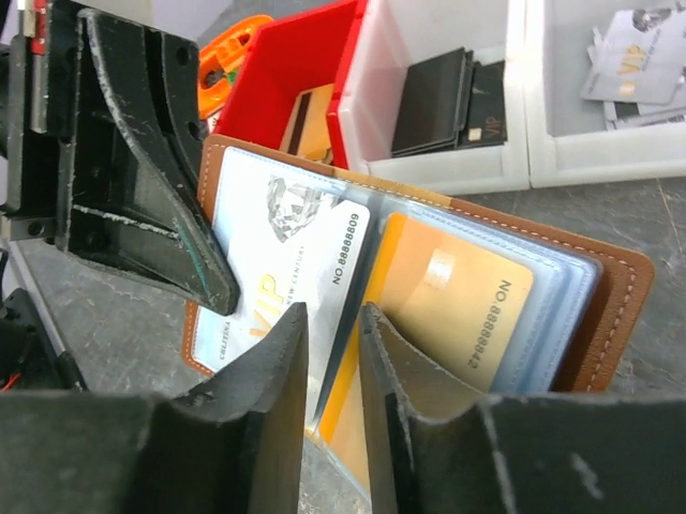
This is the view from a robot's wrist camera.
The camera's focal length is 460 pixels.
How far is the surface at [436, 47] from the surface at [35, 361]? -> 48 centimetres
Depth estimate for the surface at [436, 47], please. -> 40 centimetres
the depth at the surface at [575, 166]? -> 27 centimetres
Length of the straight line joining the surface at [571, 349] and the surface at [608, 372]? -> 1 centimetre
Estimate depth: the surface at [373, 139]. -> 35 centimetres
